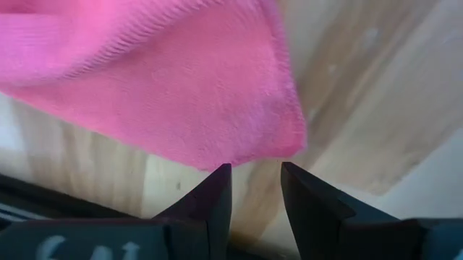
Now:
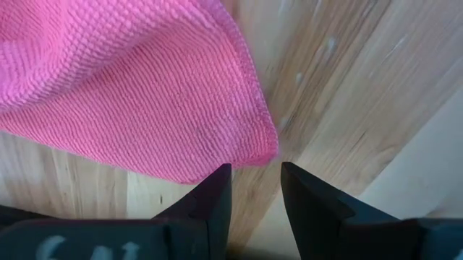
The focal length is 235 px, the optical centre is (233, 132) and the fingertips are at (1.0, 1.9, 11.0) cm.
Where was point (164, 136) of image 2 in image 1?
[190, 121]
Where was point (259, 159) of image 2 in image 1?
[283, 150]
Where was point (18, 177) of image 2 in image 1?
[41, 154]
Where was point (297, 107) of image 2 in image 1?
[328, 100]
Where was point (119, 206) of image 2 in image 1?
[135, 189]
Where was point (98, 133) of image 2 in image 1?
[122, 115]
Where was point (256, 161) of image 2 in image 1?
[280, 152]
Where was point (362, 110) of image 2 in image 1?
[396, 106]
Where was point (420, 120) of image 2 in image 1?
[457, 122]
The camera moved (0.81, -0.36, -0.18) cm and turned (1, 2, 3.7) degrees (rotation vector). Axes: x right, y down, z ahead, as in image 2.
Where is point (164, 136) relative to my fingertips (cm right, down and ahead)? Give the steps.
Same point in image 1: (190, 121)
Lens distortion: small
Corrected for the turn = (190, 121) rotated by (-1, -2, -3.7) degrees = (181, 128)
Shift in x = 181 − 164 = 17 px
Pixels from centre = 181 − 233 = -52 px
Depth = (focal length × move right − pixels from centre × move ahead) / shift = (235 × 0.81 − (-52) × (-0.18)) / 17 = (190.35 − 9.36) / 17 = 180.99 / 17 = 10.6 cm
Right of the camera = (x − centre x) × depth / focal length = (164 − 233) × 10.6 / 235 = -3.1 cm
Down from the camera = (y − centre y) × depth / focal length = (136 − 132) × 10.6 / 235 = 0.2 cm
From the fingertips = (right, down, depth) − fingertips = (-3.1, 0.2, 10.6) − (1.0, 1.9, 11.0) = (-4.1, -1.7, -0.4) cm
Between the fingers? maybe
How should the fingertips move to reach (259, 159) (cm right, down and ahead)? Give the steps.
Same point in image 1: (283, 150)
Lens distortion: small
Corrected for the turn = (283, 150) rotated by (-1, -2, -3.7) degrees = (276, 151)
Shift in x = 276 − 259 = 17 px
Pixels from centre = 276 − 233 = 43 px
Depth = (focal length × move right − pixels from centre × move ahead) / shift = (235 × 0.81 − 43 × (-0.18)) / 17 = (190.35 − (-7.74)) / 17 = 198.09 / 17 = 11.7 cm
Right of the camera = (x − centre x) × depth / focal length = (259 − 233) × 11.7 / 235 = 1.3 cm
Down from the camera = (y − centre y) × depth / focal length = (159 − 132) × 11.7 / 235 = 1.3 cm
From the fingertips = (right, down, depth) − fingertips = (1.3, 1.3, 11.7) − (1.0, 1.9, 11.0) = (0.3, -0.6, 0.7) cm
Between the fingers? maybe
